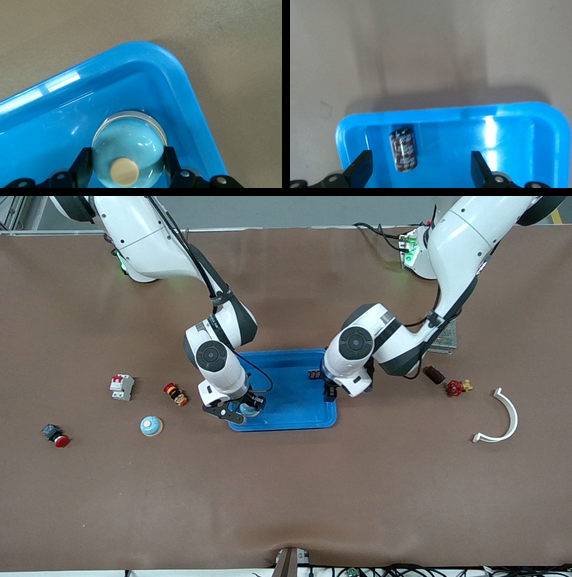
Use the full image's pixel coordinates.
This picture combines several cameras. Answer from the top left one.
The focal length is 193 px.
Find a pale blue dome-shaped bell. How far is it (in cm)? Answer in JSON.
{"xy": [128, 157], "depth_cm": 13.4}
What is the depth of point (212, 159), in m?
0.139
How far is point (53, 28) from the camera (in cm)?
16.7
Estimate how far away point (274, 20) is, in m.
0.150
